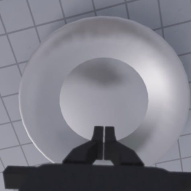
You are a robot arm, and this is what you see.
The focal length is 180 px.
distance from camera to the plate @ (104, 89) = 228 mm
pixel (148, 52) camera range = 203 mm
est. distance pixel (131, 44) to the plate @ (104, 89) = 64 mm
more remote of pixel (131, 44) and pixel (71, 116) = Pixel (71, 116)
